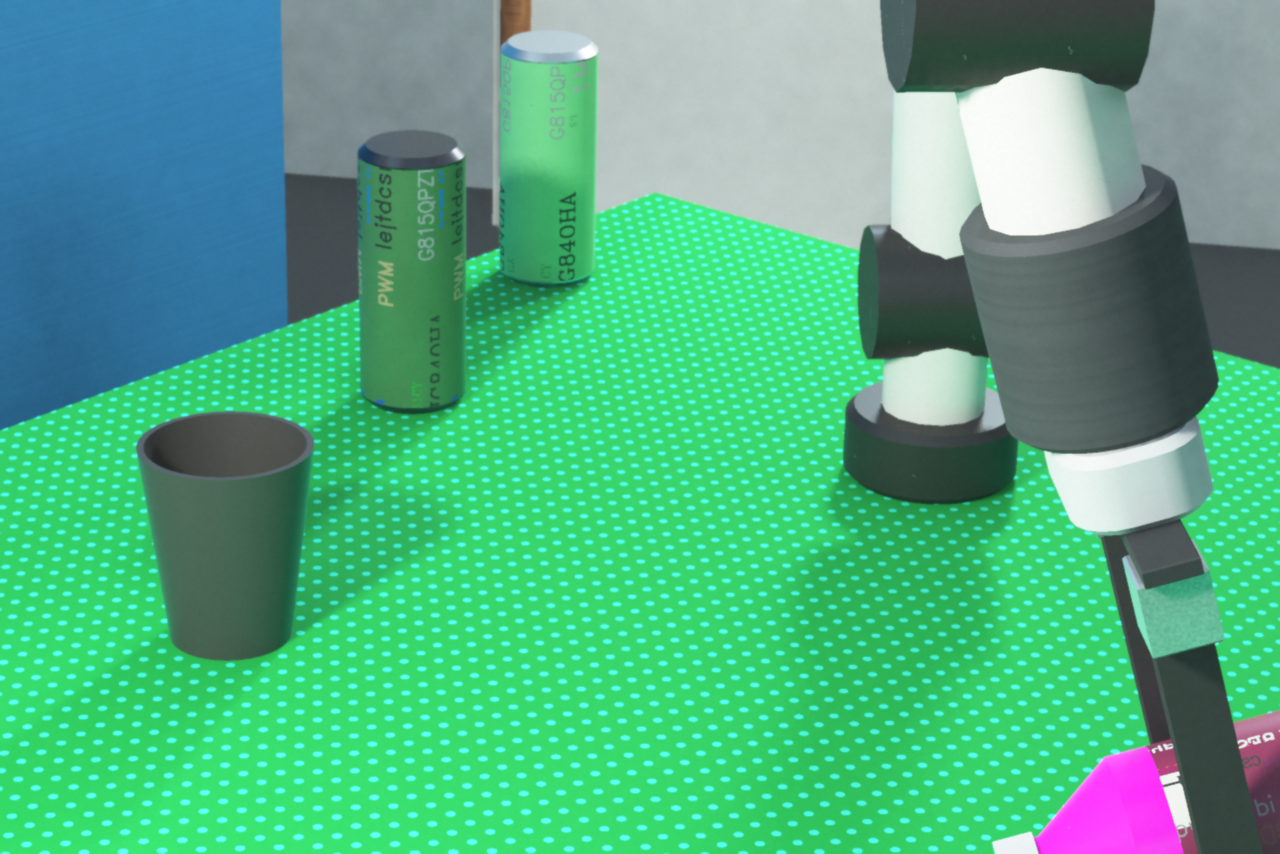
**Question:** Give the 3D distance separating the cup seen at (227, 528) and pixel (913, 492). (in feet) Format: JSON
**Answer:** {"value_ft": 1.2}

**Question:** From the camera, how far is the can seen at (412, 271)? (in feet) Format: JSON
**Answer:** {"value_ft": 5.2}

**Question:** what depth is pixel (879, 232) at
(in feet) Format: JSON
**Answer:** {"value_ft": 4.9}

